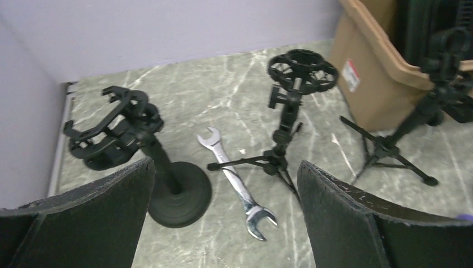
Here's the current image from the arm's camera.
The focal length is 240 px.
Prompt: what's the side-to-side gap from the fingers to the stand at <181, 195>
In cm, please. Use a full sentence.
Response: The sideways correction needed to align the end effector with the stand at <181, 195> is 8.2 cm to the left.

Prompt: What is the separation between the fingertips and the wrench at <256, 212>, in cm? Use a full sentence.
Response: From the fingertips, the distance to the wrench at <256, 212> comes to 25.8 cm.

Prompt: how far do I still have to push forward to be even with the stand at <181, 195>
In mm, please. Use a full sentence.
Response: The forward offset of the stand at <181, 195> from the gripper's fingertips along the gripper's axis is 88 mm.

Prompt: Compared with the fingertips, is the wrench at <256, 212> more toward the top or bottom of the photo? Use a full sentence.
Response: The wrench at <256, 212> is closer to the bottom edge than the fingertips.

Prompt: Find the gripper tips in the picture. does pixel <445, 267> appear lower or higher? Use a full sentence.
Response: Pixel <445, 267> is lower in the picture.

